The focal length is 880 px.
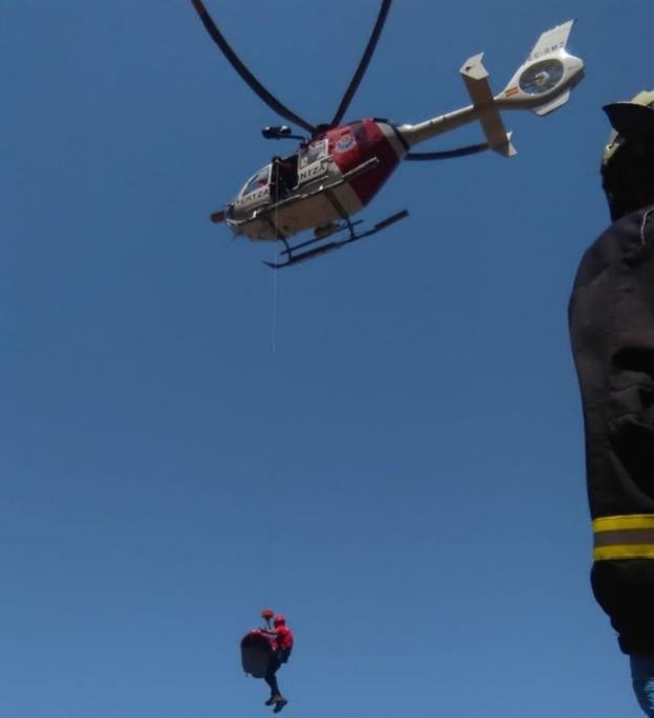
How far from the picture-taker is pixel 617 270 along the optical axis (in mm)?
2121

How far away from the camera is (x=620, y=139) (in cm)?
243

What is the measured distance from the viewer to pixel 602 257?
2189 mm

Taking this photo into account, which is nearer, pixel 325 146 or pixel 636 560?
pixel 636 560

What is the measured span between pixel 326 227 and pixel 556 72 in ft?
16.4

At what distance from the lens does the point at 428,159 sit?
17594mm

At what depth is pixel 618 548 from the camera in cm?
180

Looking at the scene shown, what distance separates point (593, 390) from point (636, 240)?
40 cm

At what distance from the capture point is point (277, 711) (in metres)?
12.3

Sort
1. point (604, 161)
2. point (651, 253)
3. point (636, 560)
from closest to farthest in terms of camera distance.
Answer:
point (636, 560)
point (651, 253)
point (604, 161)

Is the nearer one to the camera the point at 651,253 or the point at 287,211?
the point at 651,253

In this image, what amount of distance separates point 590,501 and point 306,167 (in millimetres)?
14542

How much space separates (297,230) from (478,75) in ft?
14.0

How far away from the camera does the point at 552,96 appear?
1577 cm

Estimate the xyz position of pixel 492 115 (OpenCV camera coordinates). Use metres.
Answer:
(3.05, -4.50, 16.31)

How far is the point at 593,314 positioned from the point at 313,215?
13.9 metres

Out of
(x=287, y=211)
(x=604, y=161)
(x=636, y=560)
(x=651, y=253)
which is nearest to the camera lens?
(x=636, y=560)

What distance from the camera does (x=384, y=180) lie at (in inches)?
639

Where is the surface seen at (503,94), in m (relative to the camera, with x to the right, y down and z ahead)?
(3.23, -4.84, 16.16)

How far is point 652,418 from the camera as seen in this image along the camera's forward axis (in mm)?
1858

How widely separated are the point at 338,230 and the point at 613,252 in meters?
13.4

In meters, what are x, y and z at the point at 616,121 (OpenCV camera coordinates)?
(0.75, -0.61, 2.27)

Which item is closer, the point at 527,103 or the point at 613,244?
the point at 613,244
